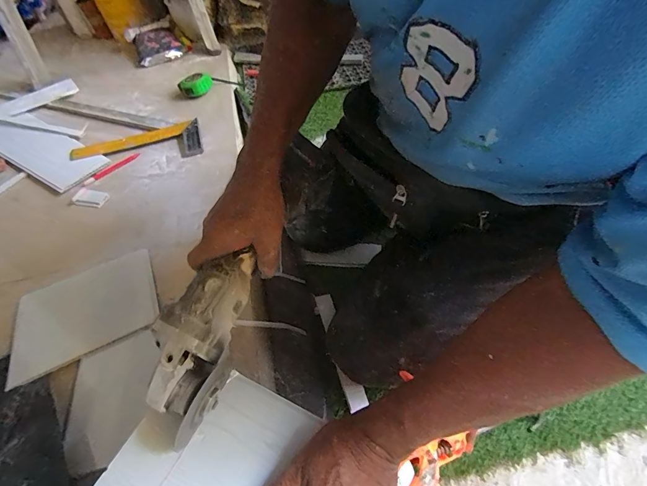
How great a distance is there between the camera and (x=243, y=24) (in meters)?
1.21

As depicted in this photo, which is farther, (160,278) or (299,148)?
(160,278)

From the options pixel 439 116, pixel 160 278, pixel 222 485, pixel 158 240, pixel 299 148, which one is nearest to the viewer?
pixel 439 116

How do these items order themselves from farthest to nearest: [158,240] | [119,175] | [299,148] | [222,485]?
[119,175]
[158,240]
[299,148]
[222,485]

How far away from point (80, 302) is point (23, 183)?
0.42m

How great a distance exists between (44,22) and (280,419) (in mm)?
2360

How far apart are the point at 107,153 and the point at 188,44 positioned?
666 mm

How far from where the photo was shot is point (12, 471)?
15.17 inches

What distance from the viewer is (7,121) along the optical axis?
984 mm

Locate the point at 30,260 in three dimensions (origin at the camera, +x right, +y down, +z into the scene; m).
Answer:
(-0.537, 0.032, 0.643)

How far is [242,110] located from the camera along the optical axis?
0.96 meters

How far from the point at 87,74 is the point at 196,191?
922 mm

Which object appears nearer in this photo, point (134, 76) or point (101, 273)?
point (101, 273)

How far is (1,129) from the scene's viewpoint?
3.193 ft

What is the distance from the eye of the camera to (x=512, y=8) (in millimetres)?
172

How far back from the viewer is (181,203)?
71.6 centimetres

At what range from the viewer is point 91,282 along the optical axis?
588 millimetres

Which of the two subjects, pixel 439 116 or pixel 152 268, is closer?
pixel 439 116

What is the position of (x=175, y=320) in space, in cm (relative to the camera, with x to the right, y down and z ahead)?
(-14.5, 7.6, 34.3)

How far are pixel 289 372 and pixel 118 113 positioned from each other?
89.7cm

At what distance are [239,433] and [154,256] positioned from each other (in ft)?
1.25

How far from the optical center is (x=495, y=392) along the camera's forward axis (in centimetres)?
27.4

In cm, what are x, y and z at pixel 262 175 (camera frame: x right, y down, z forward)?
(-6.5, -7.2, 37.4)
